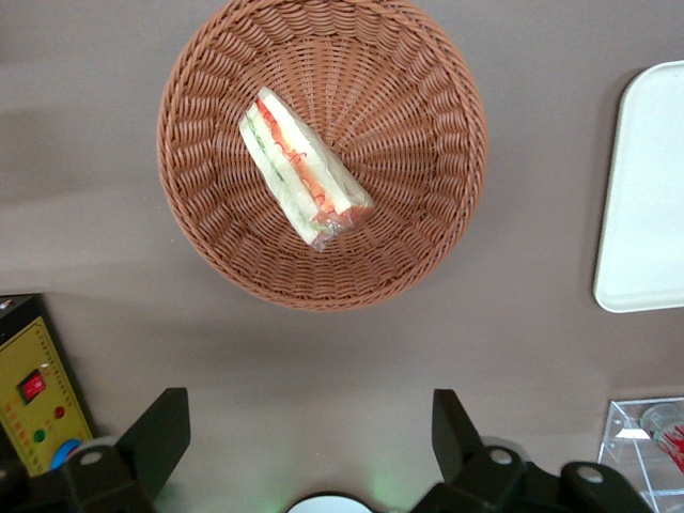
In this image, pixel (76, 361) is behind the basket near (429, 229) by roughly 11 centimeters.
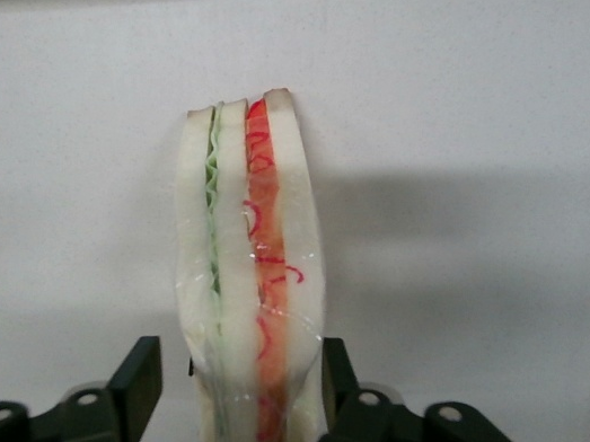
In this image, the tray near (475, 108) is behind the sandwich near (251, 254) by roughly 5 centimeters.
